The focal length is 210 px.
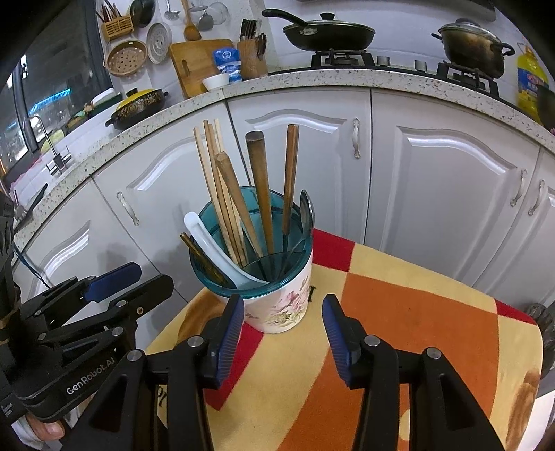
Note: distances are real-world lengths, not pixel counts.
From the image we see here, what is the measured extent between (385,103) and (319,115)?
0.174 meters

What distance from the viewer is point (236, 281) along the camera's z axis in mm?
193

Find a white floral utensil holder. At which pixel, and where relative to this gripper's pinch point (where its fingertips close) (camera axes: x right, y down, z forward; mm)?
(277,298), offset (-2, 8, 50)

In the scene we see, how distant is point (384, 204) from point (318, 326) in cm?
43.8

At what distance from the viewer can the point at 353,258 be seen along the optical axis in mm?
313

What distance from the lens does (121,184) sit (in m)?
0.399

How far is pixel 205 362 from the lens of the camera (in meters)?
0.070

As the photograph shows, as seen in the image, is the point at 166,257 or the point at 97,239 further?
the point at 166,257

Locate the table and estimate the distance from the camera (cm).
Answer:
(399, 312), 23.7 cm

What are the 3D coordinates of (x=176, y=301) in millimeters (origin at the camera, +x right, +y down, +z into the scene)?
(-353, 189, 658)

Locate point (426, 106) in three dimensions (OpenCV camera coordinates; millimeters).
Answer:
(307, -292, 293)

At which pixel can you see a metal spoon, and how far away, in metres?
(307, 211), 0.173 metres

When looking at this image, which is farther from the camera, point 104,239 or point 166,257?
point 166,257

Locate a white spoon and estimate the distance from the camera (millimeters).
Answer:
(211, 246), 167 millimeters

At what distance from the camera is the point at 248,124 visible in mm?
595

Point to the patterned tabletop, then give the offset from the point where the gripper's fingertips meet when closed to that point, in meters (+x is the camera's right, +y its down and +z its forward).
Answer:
[416, 329], offset (0.171, 0.068, 0.085)

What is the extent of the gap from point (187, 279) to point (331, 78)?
723 mm

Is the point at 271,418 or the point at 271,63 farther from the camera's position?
the point at 271,63

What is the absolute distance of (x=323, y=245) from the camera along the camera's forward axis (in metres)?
0.343

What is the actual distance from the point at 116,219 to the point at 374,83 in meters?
0.667

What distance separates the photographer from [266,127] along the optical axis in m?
0.573

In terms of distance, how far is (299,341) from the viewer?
0.795 ft
